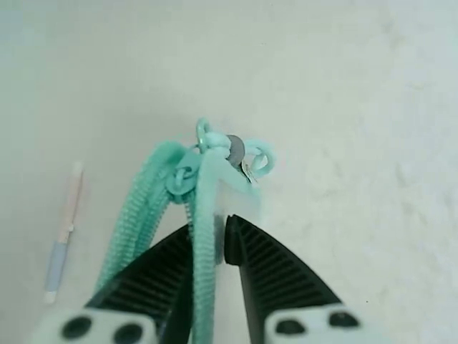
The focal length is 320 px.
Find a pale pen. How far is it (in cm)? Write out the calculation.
Location: (62, 229)
Endpoints: (47, 302), (81, 163)
Apparent size = sqrt((81 - 47)**2 + (302 - 163)**2) = 143 px
True size ~ 13.8 cm
Depth = focal length * true size / apparent size = 320 * 13.8 / 143 = 30.9 cm
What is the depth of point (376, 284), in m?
0.262
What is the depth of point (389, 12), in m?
0.273
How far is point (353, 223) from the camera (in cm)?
26.9
